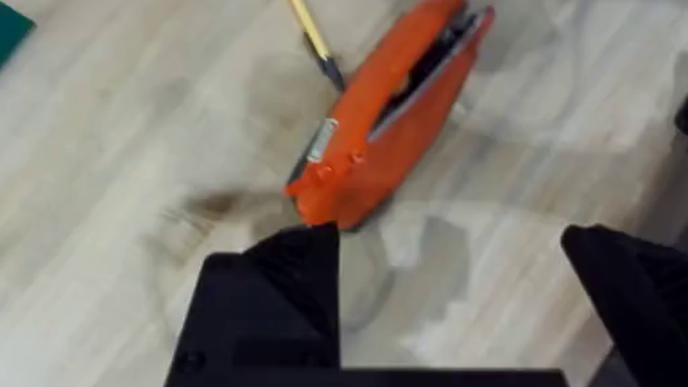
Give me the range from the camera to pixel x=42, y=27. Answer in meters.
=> 0.422
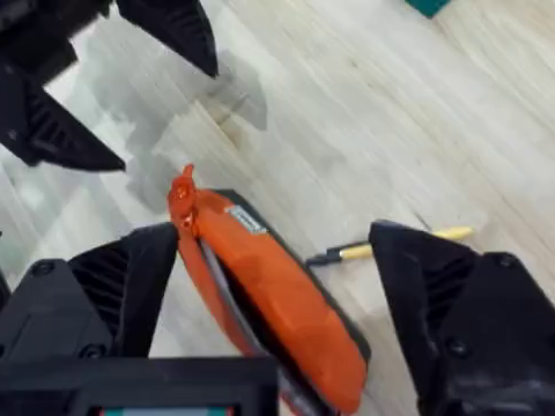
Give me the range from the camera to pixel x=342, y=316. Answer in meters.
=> 0.378
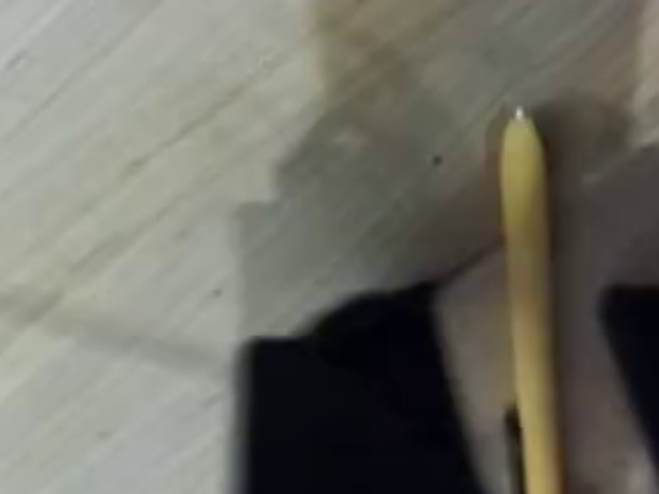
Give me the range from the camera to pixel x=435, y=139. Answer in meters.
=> 0.189
